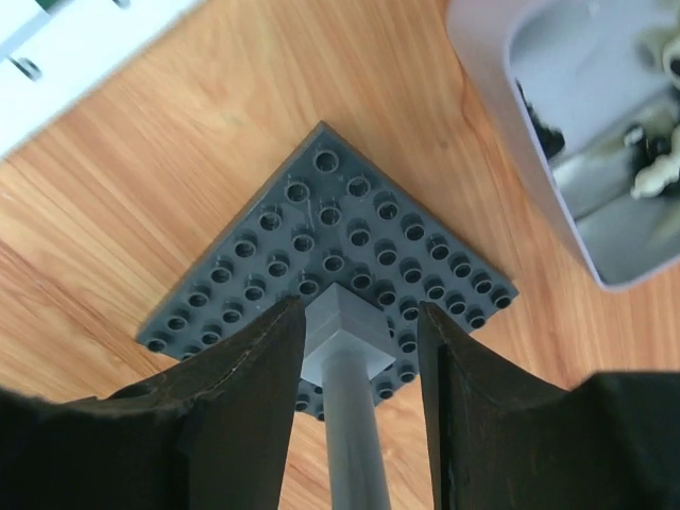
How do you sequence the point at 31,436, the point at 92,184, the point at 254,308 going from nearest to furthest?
the point at 31,436
the point at 92,184
the point at 254,308

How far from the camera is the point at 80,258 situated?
0.19m

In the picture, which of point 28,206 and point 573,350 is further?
point 573,350

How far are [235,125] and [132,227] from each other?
0.06 m

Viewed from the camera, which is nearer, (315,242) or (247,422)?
(247,422)

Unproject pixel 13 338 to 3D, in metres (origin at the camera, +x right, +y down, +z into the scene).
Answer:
(-0.143, 0.037, 0.211)

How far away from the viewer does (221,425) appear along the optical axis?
7.2cm

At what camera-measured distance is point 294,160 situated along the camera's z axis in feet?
0.55

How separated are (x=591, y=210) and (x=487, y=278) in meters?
0.06

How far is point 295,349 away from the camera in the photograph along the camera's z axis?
0.14 m

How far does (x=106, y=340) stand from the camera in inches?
8.56

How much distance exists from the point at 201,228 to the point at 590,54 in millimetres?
163

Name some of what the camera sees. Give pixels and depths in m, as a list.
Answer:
- grey post (354,426): 0.163 m
- studded baseplate (356,223): 0.183 m

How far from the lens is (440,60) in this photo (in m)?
0.16

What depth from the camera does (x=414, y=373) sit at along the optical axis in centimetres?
22.7

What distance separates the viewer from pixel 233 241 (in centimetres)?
18.3

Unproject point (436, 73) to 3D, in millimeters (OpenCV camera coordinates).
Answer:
(35, -65, 160)

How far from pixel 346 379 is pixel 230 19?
133 millimetres
